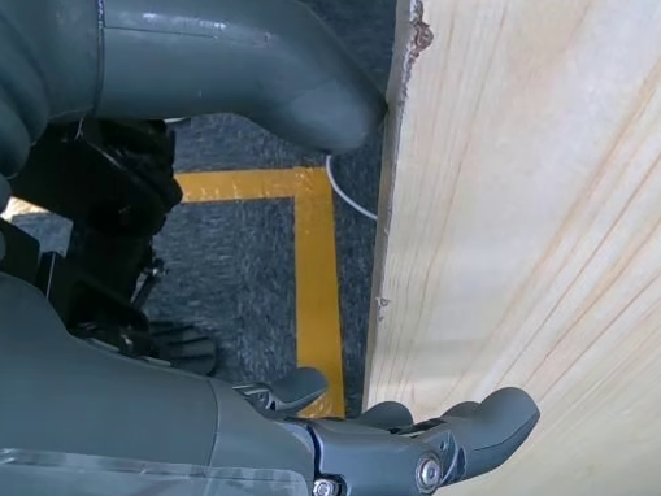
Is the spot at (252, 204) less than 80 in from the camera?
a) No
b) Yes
b
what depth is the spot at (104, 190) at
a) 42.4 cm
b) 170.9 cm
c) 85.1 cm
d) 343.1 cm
a
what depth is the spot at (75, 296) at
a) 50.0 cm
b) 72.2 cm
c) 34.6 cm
c
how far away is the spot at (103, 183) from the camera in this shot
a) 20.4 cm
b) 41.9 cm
b
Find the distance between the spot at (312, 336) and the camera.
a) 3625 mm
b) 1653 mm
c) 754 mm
c
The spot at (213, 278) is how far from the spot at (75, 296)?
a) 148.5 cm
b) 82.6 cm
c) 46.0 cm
c
